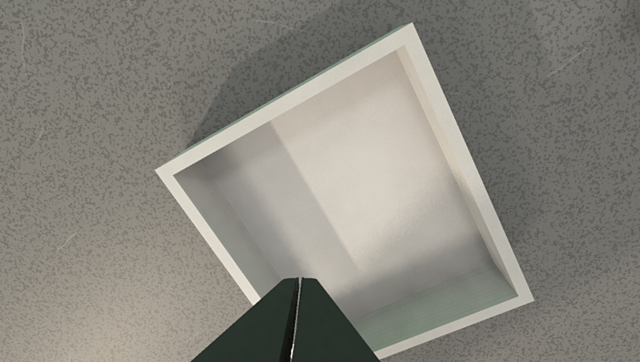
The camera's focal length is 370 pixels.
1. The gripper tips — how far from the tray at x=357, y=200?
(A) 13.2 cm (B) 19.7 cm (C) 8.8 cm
C
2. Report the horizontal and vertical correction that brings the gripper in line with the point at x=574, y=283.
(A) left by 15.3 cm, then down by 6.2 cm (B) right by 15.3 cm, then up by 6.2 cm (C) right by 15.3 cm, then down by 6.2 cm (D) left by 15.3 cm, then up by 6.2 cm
C
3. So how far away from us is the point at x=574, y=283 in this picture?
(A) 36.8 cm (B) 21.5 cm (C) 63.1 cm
B
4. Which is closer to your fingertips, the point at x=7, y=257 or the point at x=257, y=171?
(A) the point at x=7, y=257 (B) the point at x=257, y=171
B
